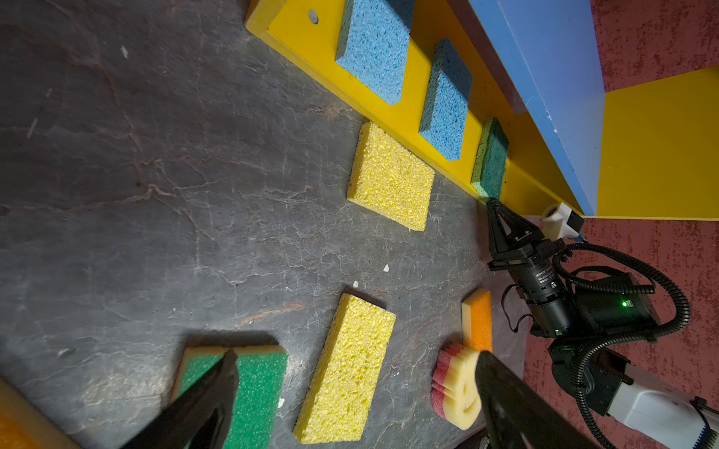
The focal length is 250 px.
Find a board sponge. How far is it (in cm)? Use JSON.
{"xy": [335, 406], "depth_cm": 23.2}
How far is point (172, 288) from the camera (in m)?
0.161
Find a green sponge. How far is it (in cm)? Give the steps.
Location: (488, 175)
Edges: (483, 199), (498, 120)
Size in pixels = sqrt((498 - 483)^2 + (199 - 120)^2) = 80 px
Real size ≈ 12.7 cm
Distance = focal length * real size / size in pixels = 250 * 12.7 / 80 = 39.7 cm
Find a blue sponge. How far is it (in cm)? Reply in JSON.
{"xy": [373, 44], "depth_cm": 23.5}
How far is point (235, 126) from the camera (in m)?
0.183
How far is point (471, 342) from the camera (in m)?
0.416
